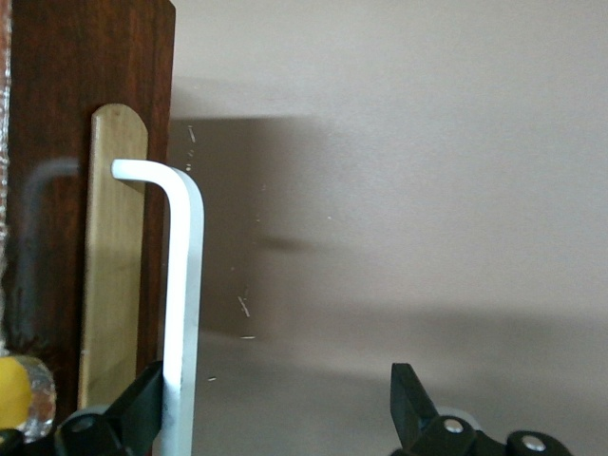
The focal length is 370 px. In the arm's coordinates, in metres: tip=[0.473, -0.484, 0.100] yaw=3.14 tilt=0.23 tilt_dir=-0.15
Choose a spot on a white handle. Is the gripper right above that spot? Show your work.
White handle: at (183, 284)
Spot straight below the gripper: (327, 308)
Error right in the image ≈ -0.025 m
Error up in the image ≈ 0.046 m
Image right, in the arm's axes = (cos(yaw), sin(yaw)) = (cos(3.14), sin(3.14)) = (-1.000, 0.002)
Image up, in the arm's axes = (-sin(yaw), cos(yaw)) = (-0.002, -1.000)
Move = error right × image right + error up × image up = -0.025 × (-1.000, 0.002) + 0.046 × (-0.002, -1.000) = (0.025, -0.046) m
New position = tip + move = (0.473, -0.484) + (0.025, -0.046) = (0.498, -0.530) m
Length of the move = √(0.025² + (-0.046)²) = 0.052 m
Lined up (within 0.02 m)? 0.052 ≥ 0.02, so no
